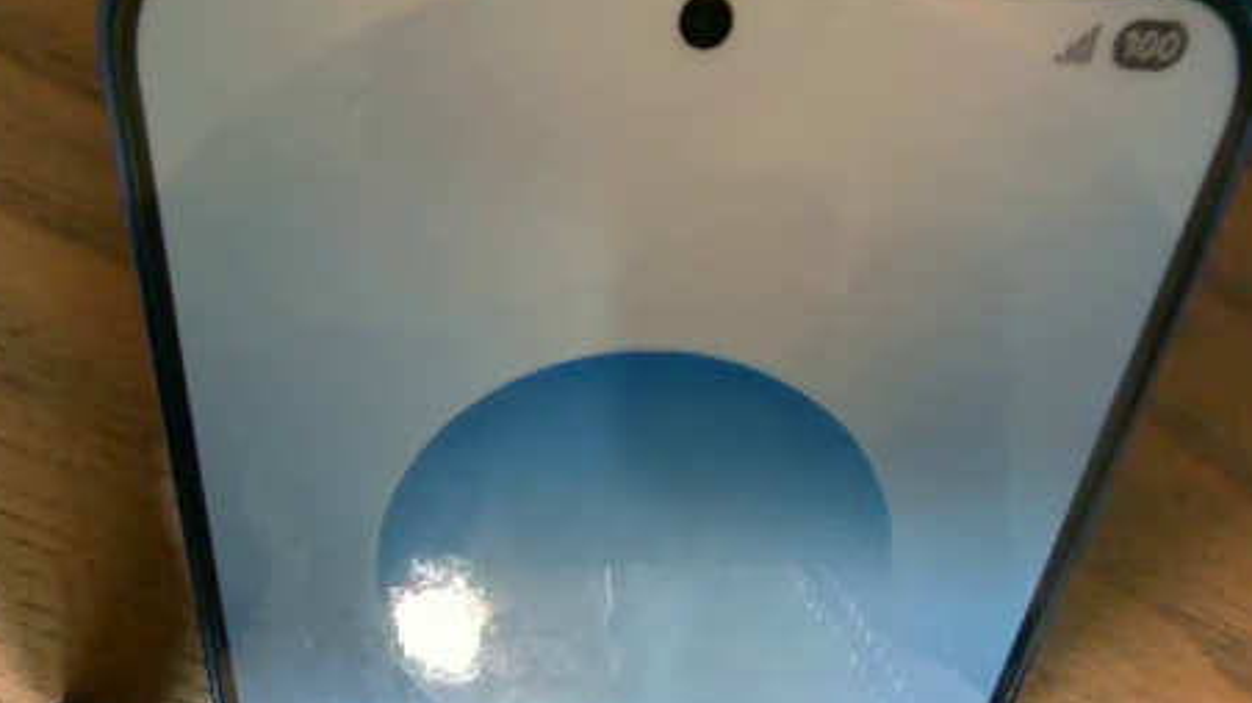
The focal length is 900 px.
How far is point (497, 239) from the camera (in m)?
0.068
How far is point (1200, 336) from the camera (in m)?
0.078
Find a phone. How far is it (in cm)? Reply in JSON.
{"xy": [668, 244], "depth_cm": 6.8}
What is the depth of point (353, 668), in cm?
8.7
